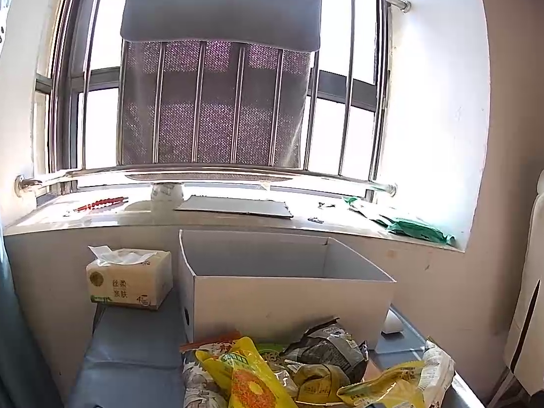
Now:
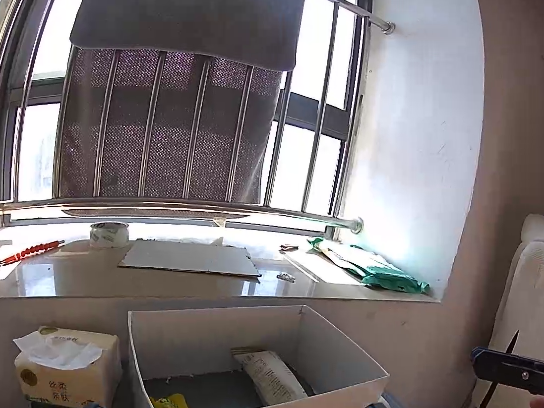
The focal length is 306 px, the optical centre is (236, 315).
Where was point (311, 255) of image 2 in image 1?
[347, 211]
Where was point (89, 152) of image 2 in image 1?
[147, 127]
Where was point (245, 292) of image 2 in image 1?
[279, 226]
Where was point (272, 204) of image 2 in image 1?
[311, 169]
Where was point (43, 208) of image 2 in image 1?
[108, 174]
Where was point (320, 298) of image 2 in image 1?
[344, 233]
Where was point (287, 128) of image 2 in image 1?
[319, 101]
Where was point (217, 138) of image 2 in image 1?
[258, 112]
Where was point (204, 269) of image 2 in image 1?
[245, 212]
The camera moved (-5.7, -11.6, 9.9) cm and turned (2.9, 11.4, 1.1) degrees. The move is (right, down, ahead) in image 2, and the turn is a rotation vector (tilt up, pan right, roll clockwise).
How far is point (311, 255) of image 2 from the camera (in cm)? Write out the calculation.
Match in image 1: (347, 211)
Lens distortion: too large to triangulate
Depth by eye: about 84.4 cm
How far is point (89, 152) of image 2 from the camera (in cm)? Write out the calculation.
Match in image 1: (147, 127)
Lens distortion: too large to triangulate
Depth by eye: about 67.6 cm
